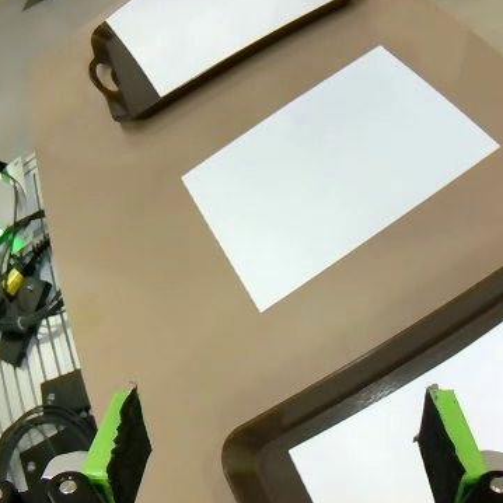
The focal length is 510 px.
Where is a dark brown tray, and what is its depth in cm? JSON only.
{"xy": [268, 488], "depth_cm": 40.0}
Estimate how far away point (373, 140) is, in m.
0.53
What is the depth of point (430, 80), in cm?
54.2
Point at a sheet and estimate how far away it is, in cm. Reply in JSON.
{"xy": [364, 146], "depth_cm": 53.0}
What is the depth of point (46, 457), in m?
0.62
